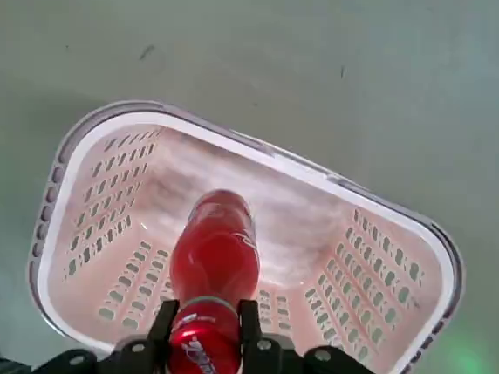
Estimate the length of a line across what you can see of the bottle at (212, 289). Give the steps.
True span ~ 4.2 cm
Edges: (171, 289), (254, 290)
Span in the image = sqrt((254 - 171)**2 + (290 - 289)**2) = 83 px
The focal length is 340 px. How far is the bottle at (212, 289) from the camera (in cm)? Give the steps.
Distance from the camera = focal length * true span / span in the image = 340 * 4.2 / 83 = 17.2 cm
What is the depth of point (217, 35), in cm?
34.2
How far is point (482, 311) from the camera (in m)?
0.44
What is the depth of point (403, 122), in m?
0.36
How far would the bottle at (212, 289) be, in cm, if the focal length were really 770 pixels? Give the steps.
Distance from the camera = focal length * true span / span in the image = 770 * 4.2 / 83 = 39.0 cm
